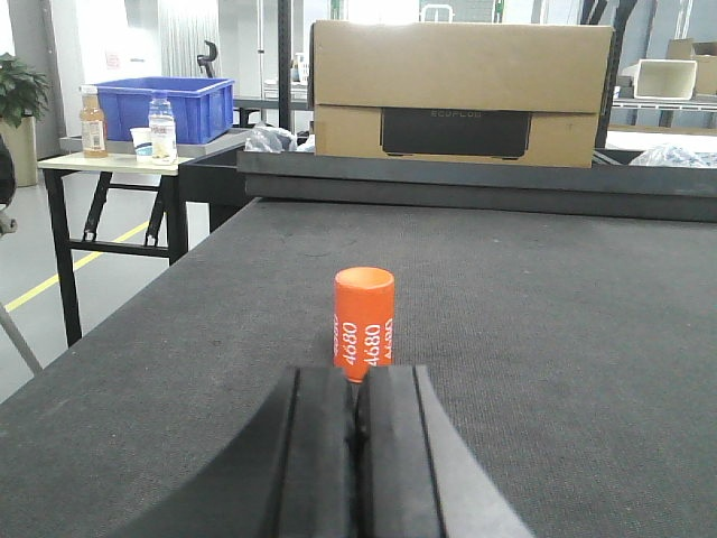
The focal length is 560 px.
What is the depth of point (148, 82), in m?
1.81
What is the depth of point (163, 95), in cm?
139.2
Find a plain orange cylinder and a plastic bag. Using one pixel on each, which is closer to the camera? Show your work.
Plain orange cylinder: at (362, 288), depth: about 39.3 cm
Plastic bag: at (264, 139), depth: about 144.2 cm
Depths: 39.3 < 144.2
Closer: plain orange cylinder
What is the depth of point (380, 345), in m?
0.41
